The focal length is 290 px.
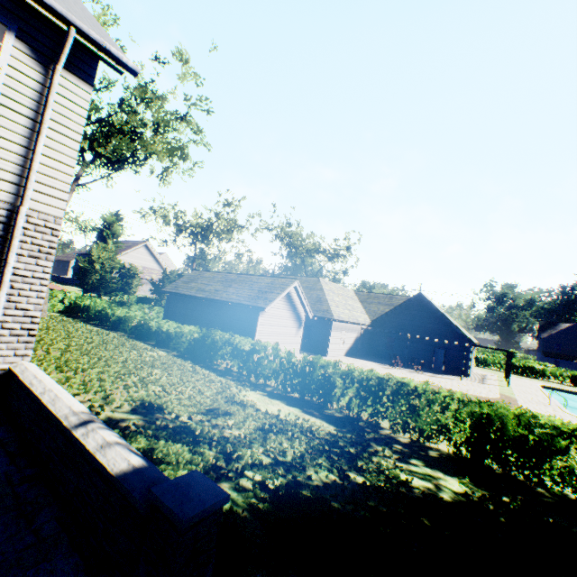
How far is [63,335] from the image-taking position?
1244 cm

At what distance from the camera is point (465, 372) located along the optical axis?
2792 centimetres

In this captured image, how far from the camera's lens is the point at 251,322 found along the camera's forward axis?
59.2 ft

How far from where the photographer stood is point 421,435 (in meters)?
8.99

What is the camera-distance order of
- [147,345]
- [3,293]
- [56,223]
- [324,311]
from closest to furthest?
1. [3,293]
2. [56,223]
3. [147,345]
4. [324,311]

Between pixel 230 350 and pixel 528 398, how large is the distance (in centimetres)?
2238

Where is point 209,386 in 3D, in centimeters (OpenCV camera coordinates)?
(-262, 325, 959)

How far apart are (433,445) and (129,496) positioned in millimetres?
9687

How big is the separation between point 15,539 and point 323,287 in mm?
29369

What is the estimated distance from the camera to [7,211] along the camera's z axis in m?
4.84

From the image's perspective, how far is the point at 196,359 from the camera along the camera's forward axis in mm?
15594

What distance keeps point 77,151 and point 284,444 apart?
739 centimetres

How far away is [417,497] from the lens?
229 inches

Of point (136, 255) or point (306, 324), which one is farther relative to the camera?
point (136, 255)

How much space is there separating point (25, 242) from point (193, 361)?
34.4 feet

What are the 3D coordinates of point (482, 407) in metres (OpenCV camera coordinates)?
(5.50, 3.36, 8.17)

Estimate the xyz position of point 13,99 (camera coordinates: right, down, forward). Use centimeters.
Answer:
(-455, -312, 477)

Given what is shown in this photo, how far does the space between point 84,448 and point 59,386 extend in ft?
6.37

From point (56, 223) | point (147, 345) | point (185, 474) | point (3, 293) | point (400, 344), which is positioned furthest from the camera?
point (400, 344)

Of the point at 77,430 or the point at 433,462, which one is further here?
the point at 433,462

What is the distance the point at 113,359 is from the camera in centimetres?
992

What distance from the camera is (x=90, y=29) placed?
18.3 feet
